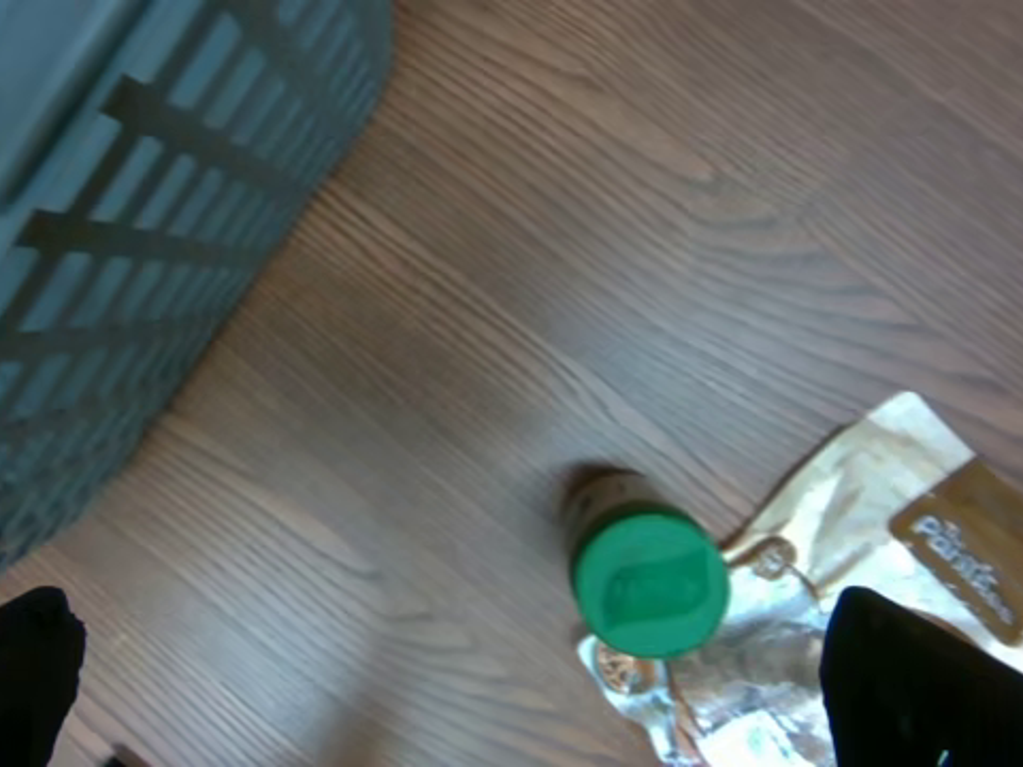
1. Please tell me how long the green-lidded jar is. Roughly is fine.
About 4 inches.
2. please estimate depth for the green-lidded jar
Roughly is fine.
About 12 inches.
